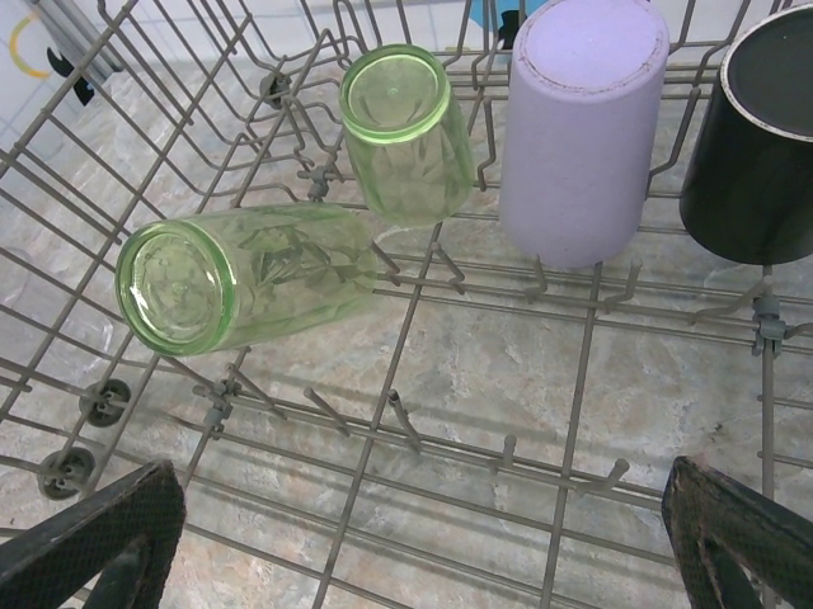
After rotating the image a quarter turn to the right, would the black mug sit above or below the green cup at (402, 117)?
below

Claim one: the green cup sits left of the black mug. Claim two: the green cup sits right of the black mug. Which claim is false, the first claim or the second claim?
the second claim

